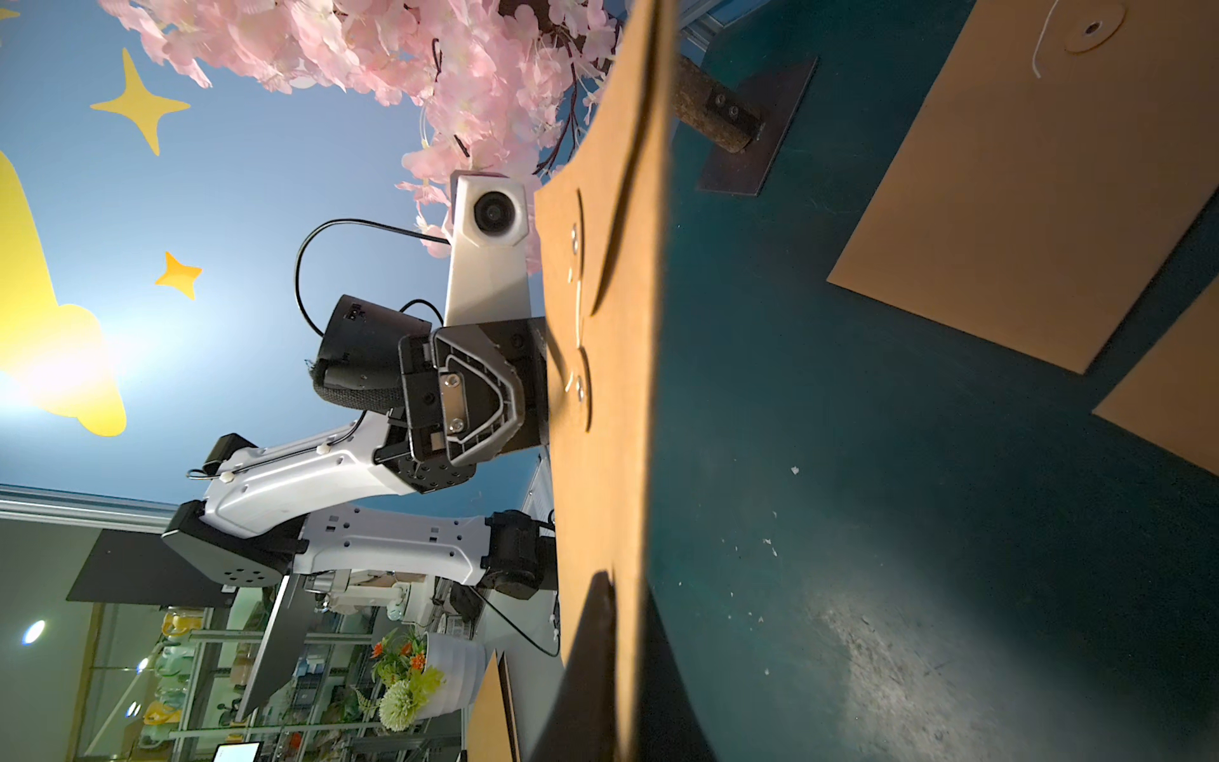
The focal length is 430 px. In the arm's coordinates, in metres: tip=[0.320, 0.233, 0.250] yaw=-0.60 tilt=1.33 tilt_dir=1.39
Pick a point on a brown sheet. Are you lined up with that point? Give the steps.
Brown sheet: at (1043, 192)
Spot straight below the gripper: (1068, 651)
Offset right in the picture ≈ 0.093 m (measured parallel to the ground, though from here the point appears left of the landing spot)
Offset up in the picture ≈ 0.206 m
Picture right, in the arm's axes = (cos(yaw), sin(yaw)) = (cos(-0.60), sin(-0.60)) = (0.825, -0.565)
Picture up, in the arm's axes = (-sin(yaw), cos(yaw)) = (0.565, 0.825)
Move = offset right * picture right + offset up * picture up = 0.093 * (0.825, -0.565) + 0.206 * (0.565, 0.825) = (0.193, 0.117) m
New position = tip + move = (0.320, 0.233) + (0.193, 0.117) = (0.513, 0.350) m
Distance to move = sqrt(0.193^2 + 0.117^2) = 0.226 m
Lined up (within 0.02 m)? 0.226 >= 0.02, so no
